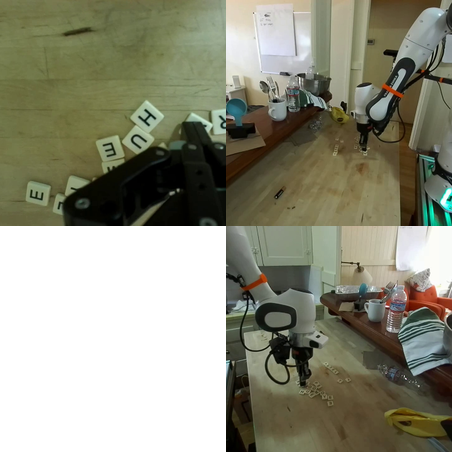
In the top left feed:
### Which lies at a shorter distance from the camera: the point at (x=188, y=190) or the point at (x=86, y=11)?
Pretty sure it's the point at (x=188, y=190).

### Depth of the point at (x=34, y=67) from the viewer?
Roughly 18.3cm.

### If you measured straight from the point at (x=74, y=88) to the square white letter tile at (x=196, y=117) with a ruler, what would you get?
About 9.4cm, straight-line.

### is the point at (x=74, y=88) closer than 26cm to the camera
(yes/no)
Yes

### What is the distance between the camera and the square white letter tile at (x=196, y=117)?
Its depth is about 16.5cm.

